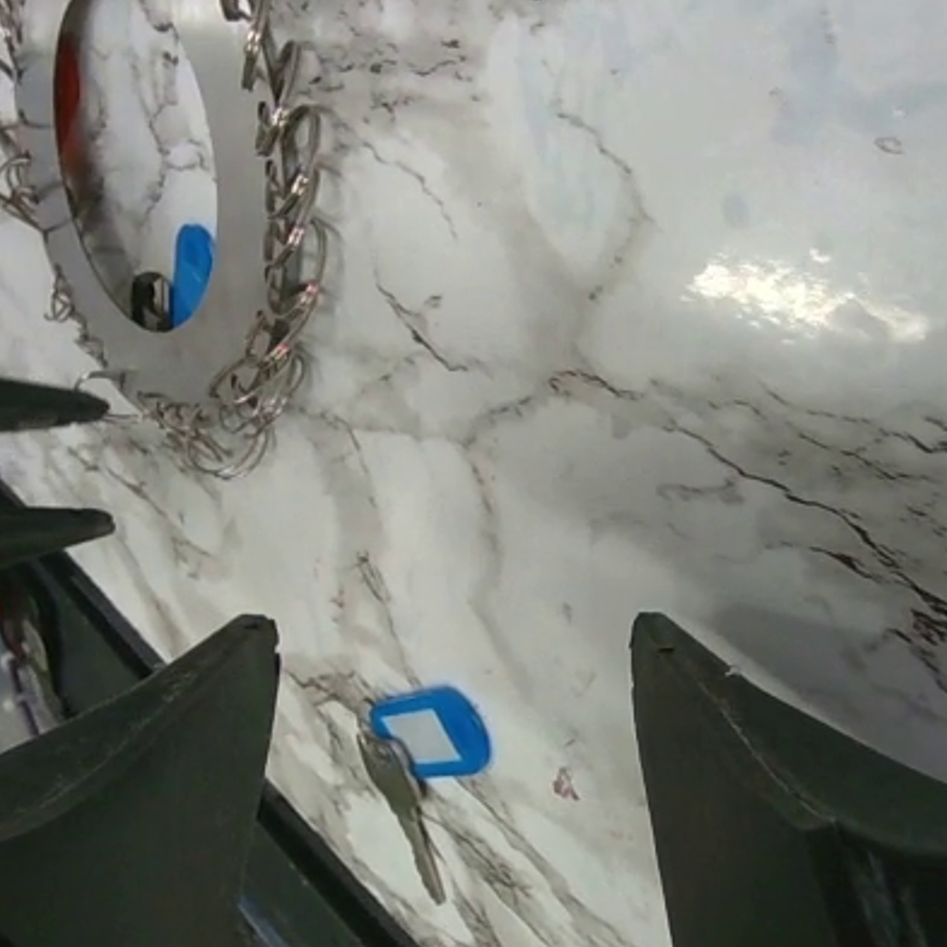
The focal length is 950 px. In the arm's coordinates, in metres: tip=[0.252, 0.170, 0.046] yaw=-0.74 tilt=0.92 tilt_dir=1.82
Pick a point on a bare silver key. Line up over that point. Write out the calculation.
Bare silver key: pixel (389, 762)
Where the gripper would land: (596, 563)
Offset right in the image ≈ -0.068 m
Offset up in the image ≈ -0.085 m
Image right, in the arm's axes = (cos(yaw), sin(yaw)) = (cos(-0.74), sin(-0.74)) = (0.738, -0.674)
Image up, in the arm's axes = (-sin(yaw), cos(yaw)) = (0.674, 0.738)
Move = offset right * image right + offset up * image up = -0.068 * (0.738, -0.674) + (-0.085) * (0.674, 0.738) = (-0.107, -0.017) m
Goal = tip + move = (0.252, 0.170) + (-0.107, -0.017) = (0.145, 0.153) m
Length of the move = sqrt((-0.107)^2 + (-0.017)^2) = 0.108 m
Lined up before moving (within 0.02 m)? 0.108 >= 0.02, so no
